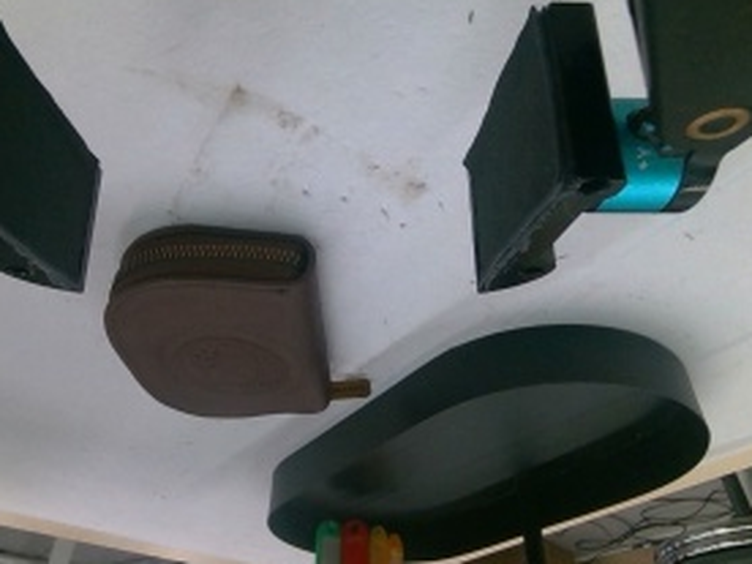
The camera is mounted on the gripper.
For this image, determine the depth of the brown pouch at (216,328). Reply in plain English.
The range from the camera to the brown pouch at (216,328) is 23.2 centimetres.
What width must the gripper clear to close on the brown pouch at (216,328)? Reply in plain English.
The real-world width of the brown pouch at (216,328) is close to 8.6 centimetres.
